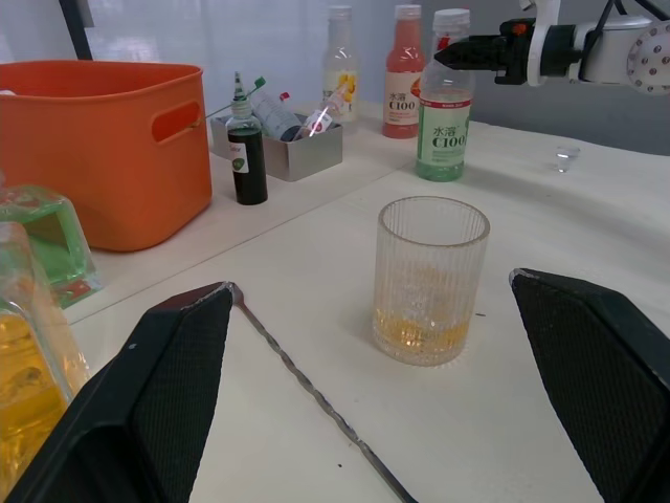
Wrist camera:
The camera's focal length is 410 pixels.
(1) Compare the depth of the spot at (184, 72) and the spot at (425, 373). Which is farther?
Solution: The spot at (184, 72).
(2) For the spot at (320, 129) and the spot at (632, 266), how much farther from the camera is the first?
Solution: 18.5 centimetres.
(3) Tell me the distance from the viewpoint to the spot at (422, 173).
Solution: 54.8 centimetres.
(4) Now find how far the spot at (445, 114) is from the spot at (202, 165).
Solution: 29.0 centimetres.
